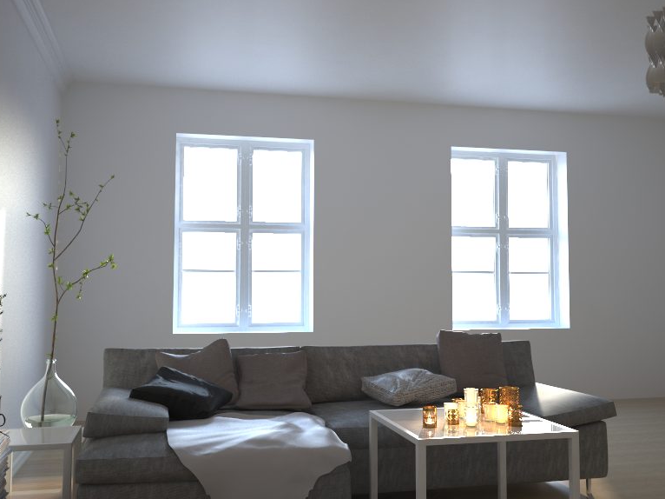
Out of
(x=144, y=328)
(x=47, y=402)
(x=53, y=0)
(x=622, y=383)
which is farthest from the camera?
(x=622, y=383)

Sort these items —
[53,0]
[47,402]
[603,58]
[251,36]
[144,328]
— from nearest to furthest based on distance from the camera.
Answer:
1. [47,402]
2. [53,0]
3. [251,36]
4. [603,58]
5. [144,328]

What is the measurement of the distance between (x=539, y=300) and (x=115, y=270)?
158 inches

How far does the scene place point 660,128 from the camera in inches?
302

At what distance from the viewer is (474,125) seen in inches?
285

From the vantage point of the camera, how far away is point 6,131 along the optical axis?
4.30m

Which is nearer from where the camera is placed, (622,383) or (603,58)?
(603,58)

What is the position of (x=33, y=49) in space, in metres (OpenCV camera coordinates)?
(-1.95, -1.30, 5.09)

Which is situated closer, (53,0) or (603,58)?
(53,0)

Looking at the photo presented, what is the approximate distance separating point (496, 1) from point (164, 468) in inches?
127

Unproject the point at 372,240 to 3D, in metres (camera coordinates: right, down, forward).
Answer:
(0.37, -0.08, 6.97)

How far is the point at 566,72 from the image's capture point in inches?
238

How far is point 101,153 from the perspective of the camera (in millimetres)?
6508

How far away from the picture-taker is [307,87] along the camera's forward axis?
259 inches

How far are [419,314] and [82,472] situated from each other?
4410 mm

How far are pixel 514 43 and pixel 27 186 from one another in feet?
11.2

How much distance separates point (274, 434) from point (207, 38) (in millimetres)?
3082

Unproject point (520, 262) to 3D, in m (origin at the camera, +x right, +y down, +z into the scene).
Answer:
(1.86, 0.12, 7.54)

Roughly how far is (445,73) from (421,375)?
2826mm

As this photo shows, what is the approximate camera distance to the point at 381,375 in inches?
171

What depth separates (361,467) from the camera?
3.68m

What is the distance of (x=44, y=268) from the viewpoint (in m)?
5.77

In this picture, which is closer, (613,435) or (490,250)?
(613,435)
